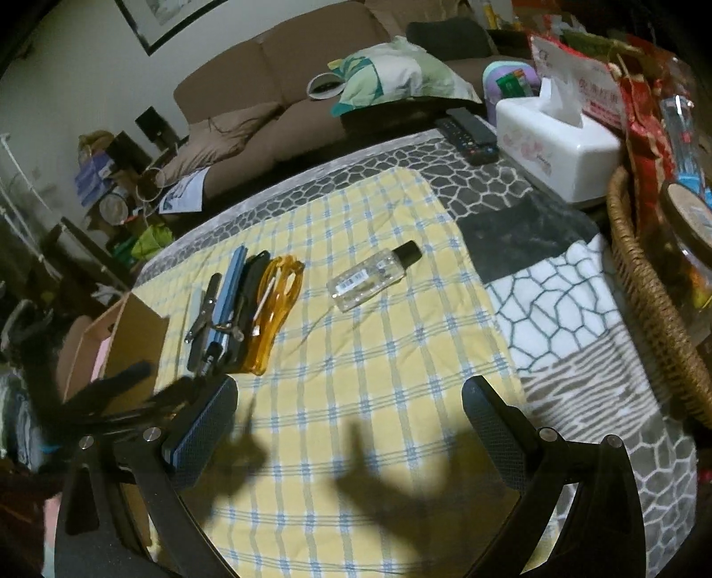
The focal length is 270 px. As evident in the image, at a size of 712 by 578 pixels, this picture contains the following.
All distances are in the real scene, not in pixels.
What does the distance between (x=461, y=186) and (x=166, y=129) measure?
186.3 centimetres

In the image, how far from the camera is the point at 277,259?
0.32m

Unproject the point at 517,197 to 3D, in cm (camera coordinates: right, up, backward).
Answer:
(20.5, 11.9, -27.4)

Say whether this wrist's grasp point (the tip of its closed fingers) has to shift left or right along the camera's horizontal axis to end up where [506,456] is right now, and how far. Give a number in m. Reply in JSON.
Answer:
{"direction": "right", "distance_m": 0.048}

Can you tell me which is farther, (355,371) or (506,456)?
(355,371)

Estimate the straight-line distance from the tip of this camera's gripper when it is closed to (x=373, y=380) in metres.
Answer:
0.10

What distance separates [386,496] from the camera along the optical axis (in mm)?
160

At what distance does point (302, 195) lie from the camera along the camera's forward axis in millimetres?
453

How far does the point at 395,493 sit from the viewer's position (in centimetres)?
15.9

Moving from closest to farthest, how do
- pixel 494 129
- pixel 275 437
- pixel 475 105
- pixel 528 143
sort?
pixel 275 437, pixel 528 143, pixel 494 129, pixel 475 105

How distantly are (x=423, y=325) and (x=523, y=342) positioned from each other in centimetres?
8.9

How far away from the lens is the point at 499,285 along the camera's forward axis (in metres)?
0.23

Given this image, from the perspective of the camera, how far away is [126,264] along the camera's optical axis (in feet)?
4.15

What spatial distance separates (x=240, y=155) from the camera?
34.79 inches

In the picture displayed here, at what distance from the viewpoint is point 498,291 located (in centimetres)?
22.3

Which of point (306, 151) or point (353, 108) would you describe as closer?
point (353, 108)

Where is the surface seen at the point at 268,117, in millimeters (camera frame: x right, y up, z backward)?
(-375, 829, -1039)

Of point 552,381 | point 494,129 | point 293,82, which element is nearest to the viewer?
point 552,381

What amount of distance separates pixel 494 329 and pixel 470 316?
0.02m

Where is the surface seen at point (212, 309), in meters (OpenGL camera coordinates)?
(-0.186, -0.019, -0.341)

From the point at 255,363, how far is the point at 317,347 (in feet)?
0.23

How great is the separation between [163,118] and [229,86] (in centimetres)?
57.5

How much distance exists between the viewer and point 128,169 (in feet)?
4.02

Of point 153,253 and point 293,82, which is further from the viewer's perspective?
point 153,253

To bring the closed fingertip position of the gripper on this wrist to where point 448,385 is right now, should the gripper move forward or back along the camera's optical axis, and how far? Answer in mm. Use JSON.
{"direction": "forward", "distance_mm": 64}

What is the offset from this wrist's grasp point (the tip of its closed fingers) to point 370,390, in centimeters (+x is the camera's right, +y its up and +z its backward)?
(1.6, -4.1, -8.7)

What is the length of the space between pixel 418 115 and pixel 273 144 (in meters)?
0.53
